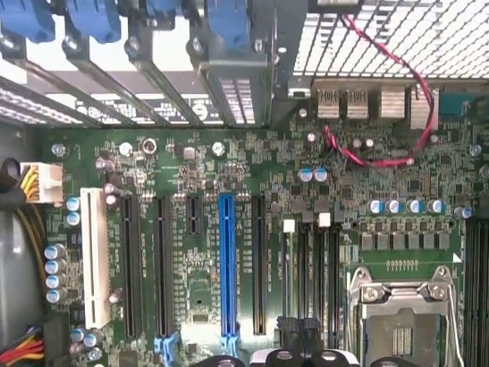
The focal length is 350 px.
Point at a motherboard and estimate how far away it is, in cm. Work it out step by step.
Position in the image: (212, 233)
Endpoints: (55, 268), (465, 237)
Span in the image = sqrt((465 - 55)**2 + (268 - 237)**2) = 411 px
Real span ~ 27.1 cm
Depth = focal length * real span / span in the image = 350 * 27.1 / 411 = 23.1 cm
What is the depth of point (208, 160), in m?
0.23
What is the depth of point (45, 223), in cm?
22.4
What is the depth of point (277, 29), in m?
0.14
